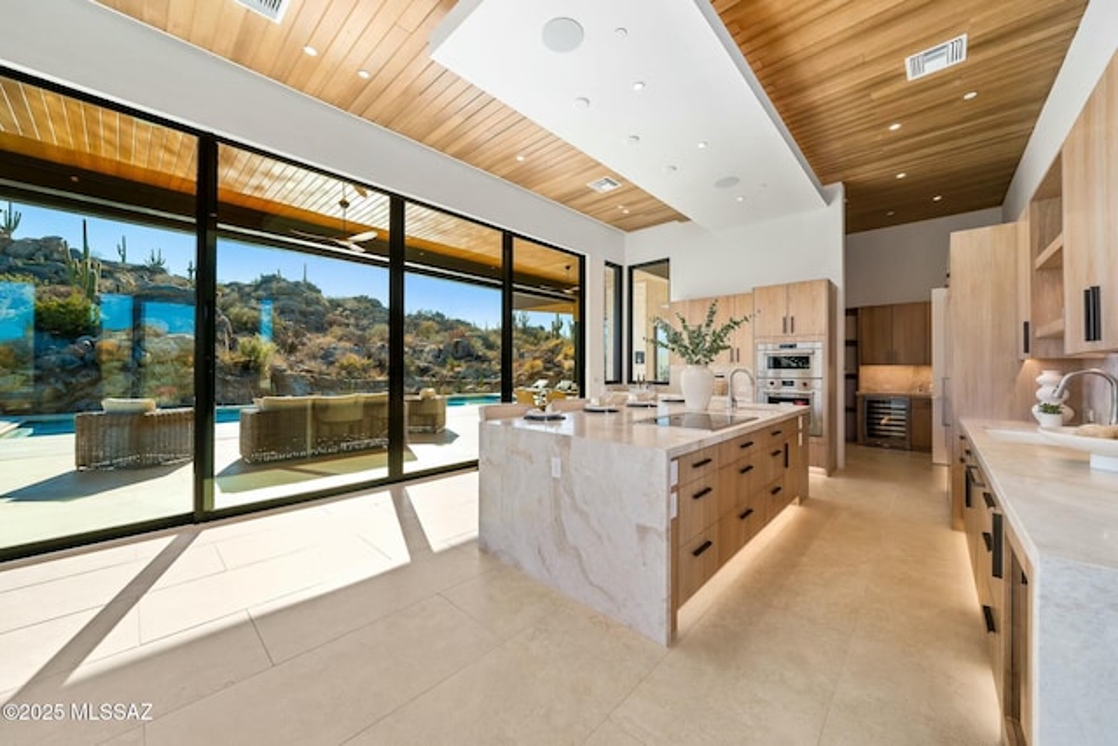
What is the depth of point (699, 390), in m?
3.10
